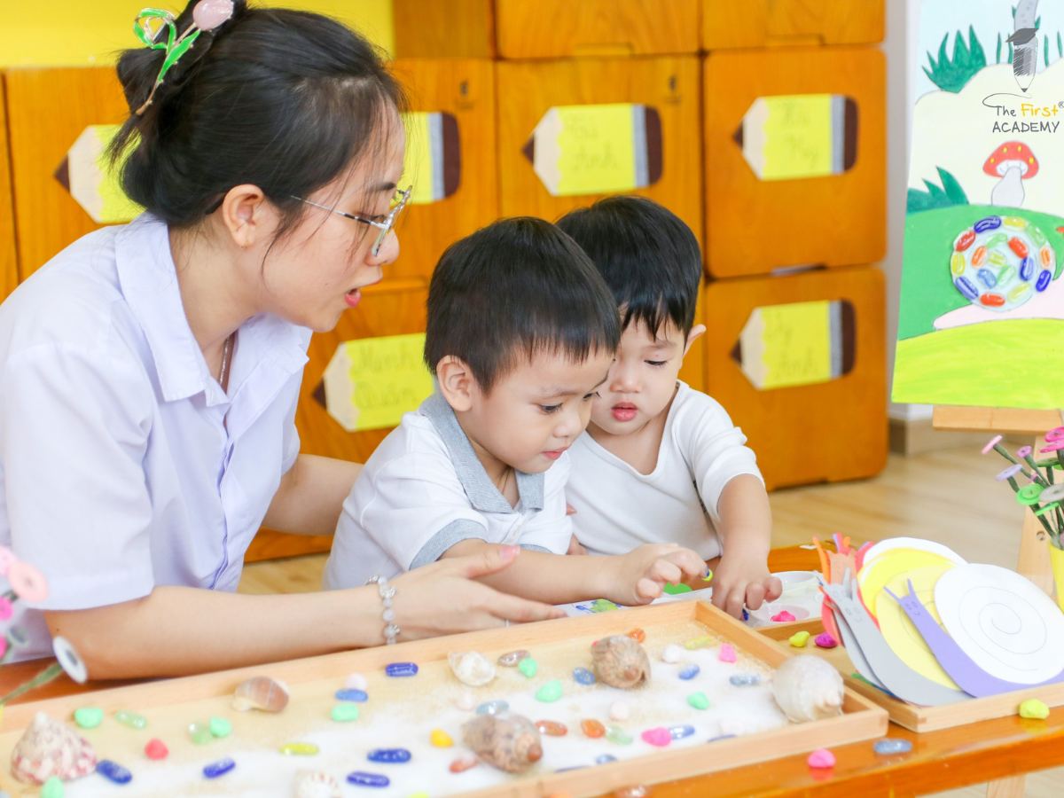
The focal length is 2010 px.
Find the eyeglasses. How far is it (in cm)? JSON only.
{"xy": [373, 220], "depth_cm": 183.6}
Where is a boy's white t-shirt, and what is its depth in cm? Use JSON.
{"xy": [438, 502], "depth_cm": 195.1}
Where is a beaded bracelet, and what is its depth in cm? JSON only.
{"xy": [387, 607], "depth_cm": 172.3}
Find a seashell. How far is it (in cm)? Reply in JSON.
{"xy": [51, 752], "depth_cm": 148.0}
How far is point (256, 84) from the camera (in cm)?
176.4
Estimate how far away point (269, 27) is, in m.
1.79
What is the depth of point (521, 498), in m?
2.06
